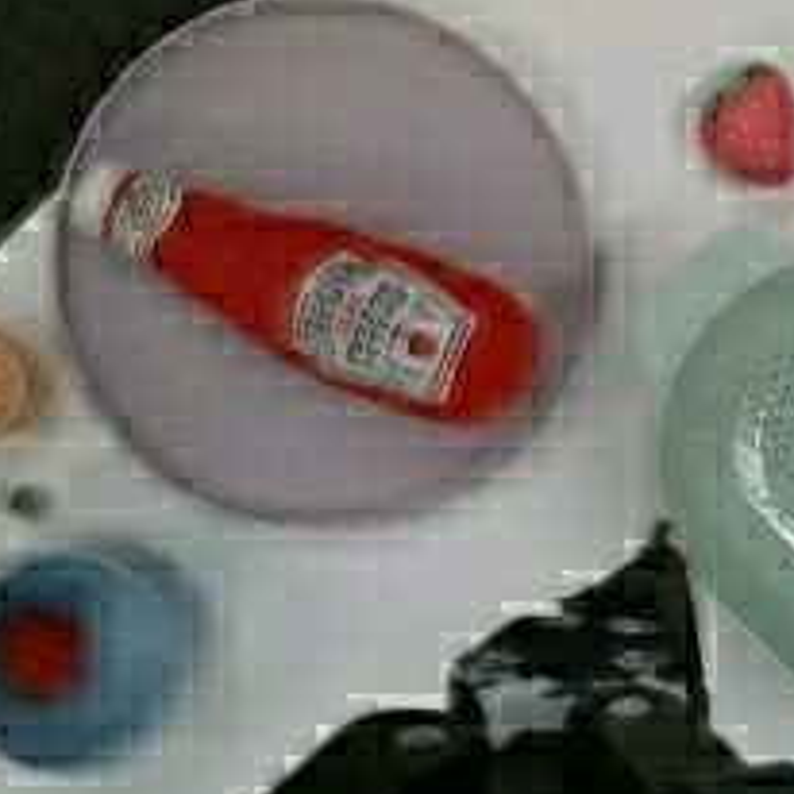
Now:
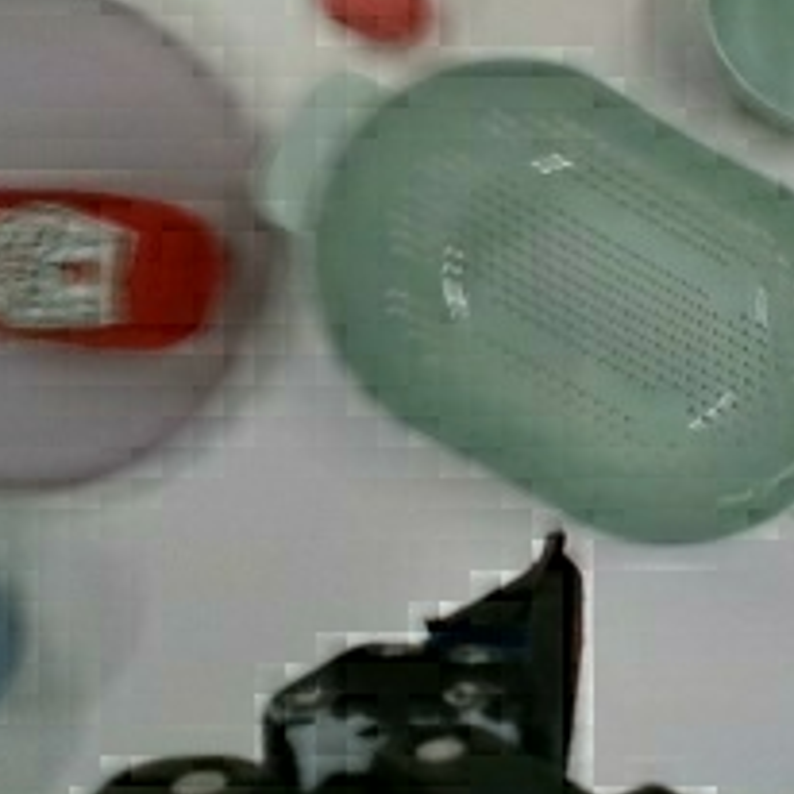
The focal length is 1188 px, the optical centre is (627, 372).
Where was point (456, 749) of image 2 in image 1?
on the gripper
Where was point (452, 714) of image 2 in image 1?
on the gripper
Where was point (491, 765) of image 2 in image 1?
on the gripper
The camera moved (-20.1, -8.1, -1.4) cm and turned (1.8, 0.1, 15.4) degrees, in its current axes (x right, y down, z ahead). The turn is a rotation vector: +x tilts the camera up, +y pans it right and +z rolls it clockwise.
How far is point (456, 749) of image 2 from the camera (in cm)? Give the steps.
Match in image 1: it moves with the camera, so can't triangulate
Estimated depth ≈ 10.2 cm
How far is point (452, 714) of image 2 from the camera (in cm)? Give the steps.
Match in image 1: it moves with the camera, so can't triangulate
Estimated depth ≈ 10.9 cm
